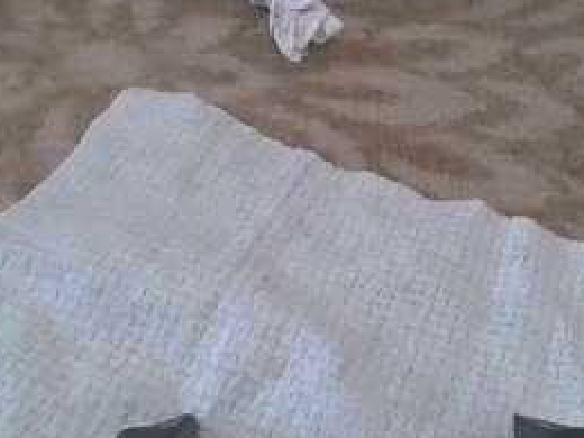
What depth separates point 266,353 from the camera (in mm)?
236

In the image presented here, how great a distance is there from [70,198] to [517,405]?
0.485 feet

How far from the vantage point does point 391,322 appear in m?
0.252

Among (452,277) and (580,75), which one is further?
(580,75)

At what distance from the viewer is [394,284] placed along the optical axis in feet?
0.864

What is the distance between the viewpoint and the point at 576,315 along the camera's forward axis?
26.1cm

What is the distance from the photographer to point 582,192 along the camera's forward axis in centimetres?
30.6

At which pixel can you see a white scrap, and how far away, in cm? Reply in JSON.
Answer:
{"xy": [270, 1], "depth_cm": 35.8}

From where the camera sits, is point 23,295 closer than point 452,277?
Yes

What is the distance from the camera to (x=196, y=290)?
0.253 metres

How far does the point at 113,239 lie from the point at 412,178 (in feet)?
0.340

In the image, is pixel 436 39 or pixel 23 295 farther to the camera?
pixel 436 39

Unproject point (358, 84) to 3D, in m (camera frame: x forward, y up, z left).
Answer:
(0.342, 0.052, -0.026)

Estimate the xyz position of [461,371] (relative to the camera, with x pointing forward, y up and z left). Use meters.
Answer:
(0.241, -0.042, -0.047)

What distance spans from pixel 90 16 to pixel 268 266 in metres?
0.153

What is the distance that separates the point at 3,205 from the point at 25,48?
8.8 centimetres

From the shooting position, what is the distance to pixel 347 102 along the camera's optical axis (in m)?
0.332

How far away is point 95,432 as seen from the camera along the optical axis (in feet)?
0.708

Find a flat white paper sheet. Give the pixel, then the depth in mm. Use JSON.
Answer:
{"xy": [279, 290], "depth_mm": 256}
